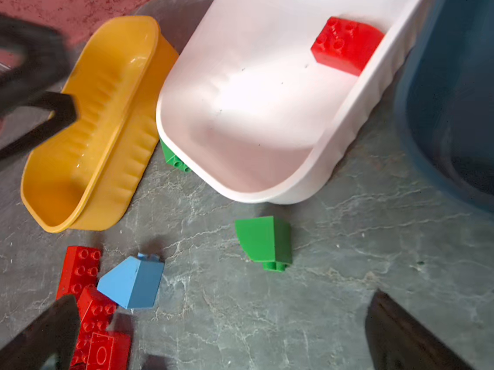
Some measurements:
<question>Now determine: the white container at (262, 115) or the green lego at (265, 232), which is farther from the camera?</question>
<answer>Probably the white container.</answer>
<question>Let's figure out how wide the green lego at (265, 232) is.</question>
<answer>3.7 centimetres wide.</answer>
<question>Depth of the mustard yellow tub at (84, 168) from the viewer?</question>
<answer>41.8 centimetres or so.</answer>
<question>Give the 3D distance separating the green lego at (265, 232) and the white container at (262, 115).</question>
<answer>Looks like 10.9 centimetres.</answer>
